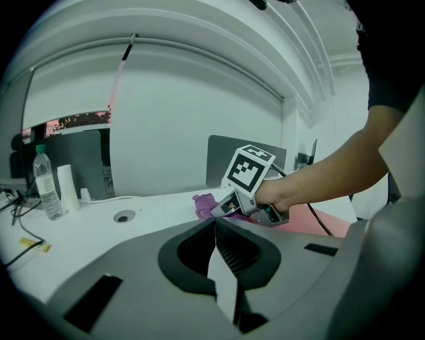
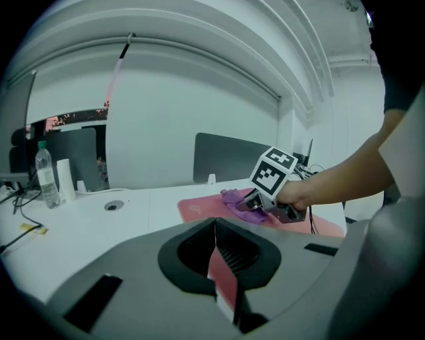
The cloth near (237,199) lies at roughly 29 cm from the camera.
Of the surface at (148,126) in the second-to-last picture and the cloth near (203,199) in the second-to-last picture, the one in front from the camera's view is the cloth near (203,199) in the second-to-last picture.
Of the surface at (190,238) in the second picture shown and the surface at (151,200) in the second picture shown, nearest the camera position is the surface at (190,238) in the second picture shown.
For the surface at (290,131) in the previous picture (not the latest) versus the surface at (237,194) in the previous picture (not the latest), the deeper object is the surface at (290,131) in the previous picture (not the latest).
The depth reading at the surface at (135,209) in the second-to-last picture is 26 cm.
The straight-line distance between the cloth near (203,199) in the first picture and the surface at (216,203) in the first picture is 4 cm.
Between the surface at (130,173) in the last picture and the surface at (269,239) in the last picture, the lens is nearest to the surface at (269,239) in the last picture.
